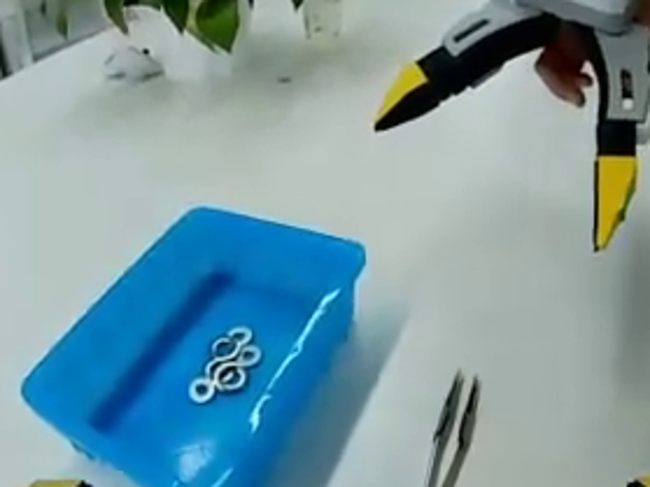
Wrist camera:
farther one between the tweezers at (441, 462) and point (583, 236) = Point (583, 236).
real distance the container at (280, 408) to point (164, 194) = 27.5 cm.
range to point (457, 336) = 28.6 cm.
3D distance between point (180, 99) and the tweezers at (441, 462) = 55.6 cm.
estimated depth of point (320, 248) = 28.0 cm.
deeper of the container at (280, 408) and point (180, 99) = Point (180, 99).
